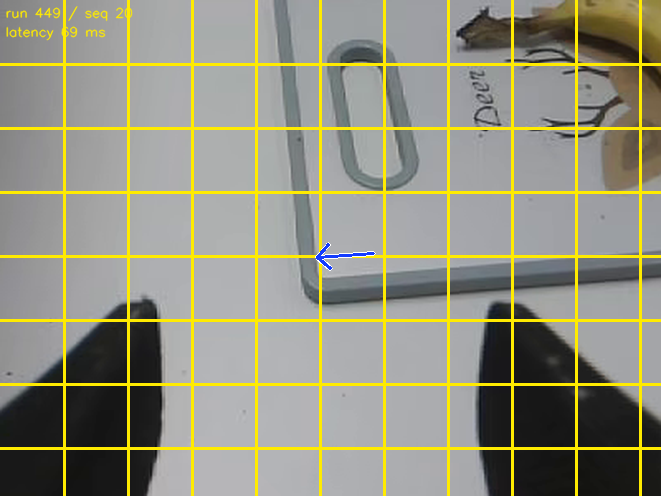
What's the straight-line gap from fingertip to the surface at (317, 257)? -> ~27.2 cm
